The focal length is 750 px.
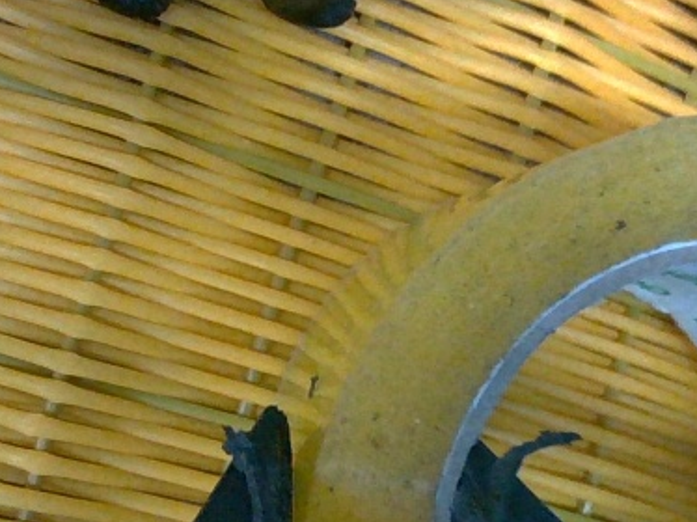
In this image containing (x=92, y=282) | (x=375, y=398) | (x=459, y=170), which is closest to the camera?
(x=375, y=398)

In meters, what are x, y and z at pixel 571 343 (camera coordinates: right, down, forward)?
(0.042, 0.016, 0.145)

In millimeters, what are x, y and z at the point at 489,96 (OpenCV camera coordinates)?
(26, -31, 143)

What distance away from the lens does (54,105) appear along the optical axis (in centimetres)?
12.0

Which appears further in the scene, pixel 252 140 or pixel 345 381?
pixel 252 140

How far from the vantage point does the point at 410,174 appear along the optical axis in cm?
13.8

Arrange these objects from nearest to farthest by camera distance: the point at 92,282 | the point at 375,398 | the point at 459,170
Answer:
the point at 375,398
the point at 92,282
the point at 459,170

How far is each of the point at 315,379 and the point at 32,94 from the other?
0.223ft

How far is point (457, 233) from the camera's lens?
86 millimetres

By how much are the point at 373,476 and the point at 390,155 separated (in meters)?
0.07

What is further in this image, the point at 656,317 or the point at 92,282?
the point at 656,317

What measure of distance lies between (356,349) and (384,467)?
0.01 metres

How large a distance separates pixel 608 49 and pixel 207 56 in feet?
0.26

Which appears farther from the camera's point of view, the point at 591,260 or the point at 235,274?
the point at 235,274

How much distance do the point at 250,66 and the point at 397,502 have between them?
0.266 ft

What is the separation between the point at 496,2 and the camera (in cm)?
14.4

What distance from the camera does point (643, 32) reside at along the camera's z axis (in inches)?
6.02

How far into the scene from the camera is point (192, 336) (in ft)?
0.41

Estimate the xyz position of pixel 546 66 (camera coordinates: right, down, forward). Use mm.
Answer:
(37, -37, 147)

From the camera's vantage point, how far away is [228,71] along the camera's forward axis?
129 millimetres

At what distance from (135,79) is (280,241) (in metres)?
0.04

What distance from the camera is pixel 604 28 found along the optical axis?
0.15 metres

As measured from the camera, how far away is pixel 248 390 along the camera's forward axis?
12.7cm
